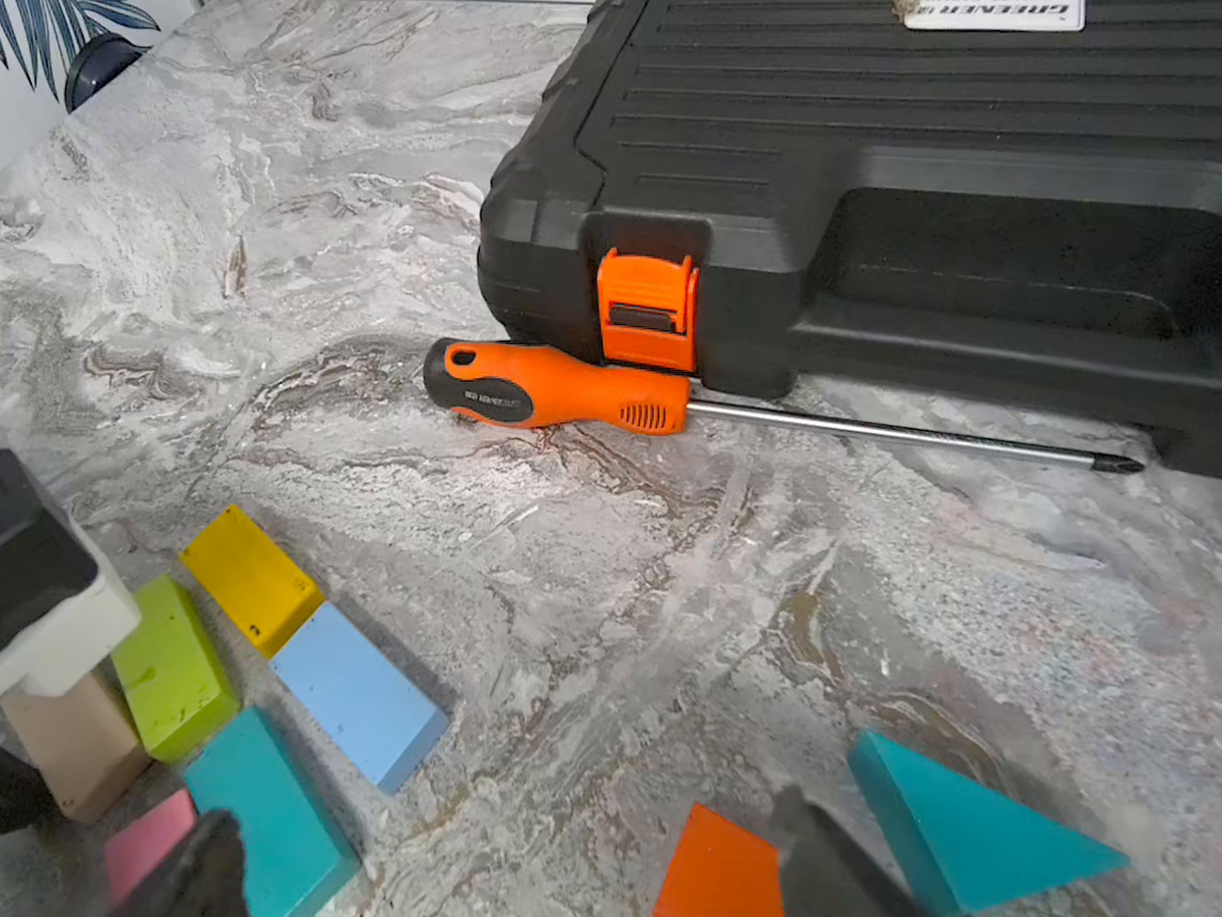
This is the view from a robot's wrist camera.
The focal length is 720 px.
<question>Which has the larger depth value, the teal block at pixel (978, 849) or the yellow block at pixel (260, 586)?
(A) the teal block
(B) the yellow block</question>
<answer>(B) the yellow block</answer>
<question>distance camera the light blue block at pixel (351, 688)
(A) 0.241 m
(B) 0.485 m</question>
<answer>(A) 0.241 m</answer>
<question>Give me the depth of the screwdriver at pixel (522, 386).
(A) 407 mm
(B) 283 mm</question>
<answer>(B) 283 mm</answer>
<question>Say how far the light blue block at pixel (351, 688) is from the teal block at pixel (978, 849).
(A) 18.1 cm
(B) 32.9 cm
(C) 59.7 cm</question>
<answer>(A) 18.1 cm</answer>
